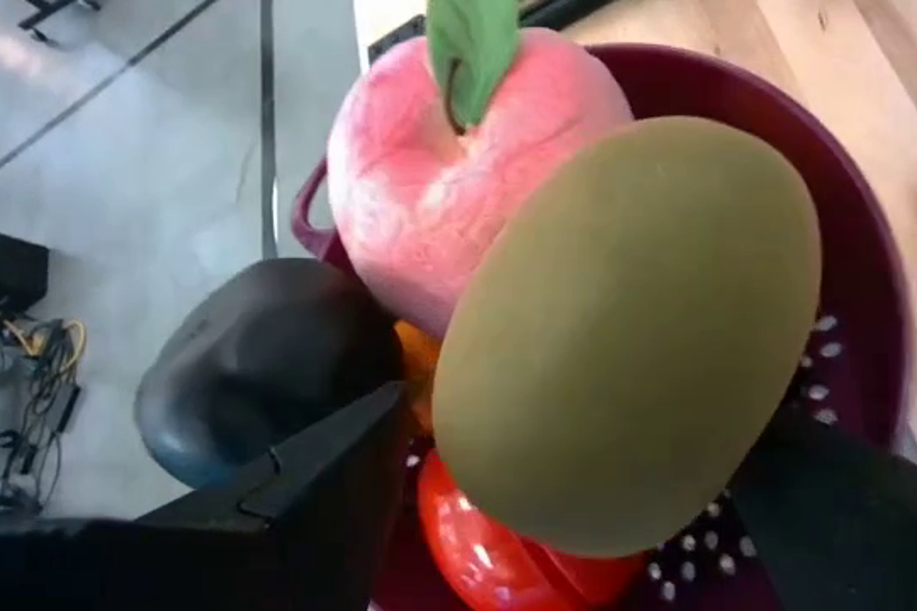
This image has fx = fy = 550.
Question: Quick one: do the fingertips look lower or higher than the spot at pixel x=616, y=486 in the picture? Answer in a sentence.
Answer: In the picture, the fingertips appear higher than the spot at pixel x=616, y=486.

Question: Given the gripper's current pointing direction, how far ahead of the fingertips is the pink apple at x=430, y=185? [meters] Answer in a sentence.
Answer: The approach depth from the fingertips to the pink apple at x=430, y=185 is about 0.016 m.

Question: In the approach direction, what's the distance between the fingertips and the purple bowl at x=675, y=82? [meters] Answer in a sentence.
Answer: The remaining forward travel before the fingers are even with the purple bowl at x=675, y=82 is 0.049 m.

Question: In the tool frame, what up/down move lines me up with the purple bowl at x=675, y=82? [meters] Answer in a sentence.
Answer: The up/down move of the end effector in its own frame that lines it up with the purple bowl at x=675, y=82 is 0.062 m up.

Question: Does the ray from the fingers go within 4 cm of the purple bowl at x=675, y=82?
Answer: No

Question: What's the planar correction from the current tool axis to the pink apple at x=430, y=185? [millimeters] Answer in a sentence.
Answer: Aligning the claw with the pink apple at x=430, y=185 in the gripper's frame takes 27 mm to the left and 41 mm up.

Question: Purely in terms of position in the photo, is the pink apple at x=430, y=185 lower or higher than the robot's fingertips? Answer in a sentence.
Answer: The pink apple at x=430, y=185 is higher in the photo.

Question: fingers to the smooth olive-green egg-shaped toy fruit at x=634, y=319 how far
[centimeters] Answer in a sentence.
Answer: The straight-line distance between the gripper tips and the smooth olive-green egg-shaped toy fruit at x=634, y=319 is 4.5 cm.

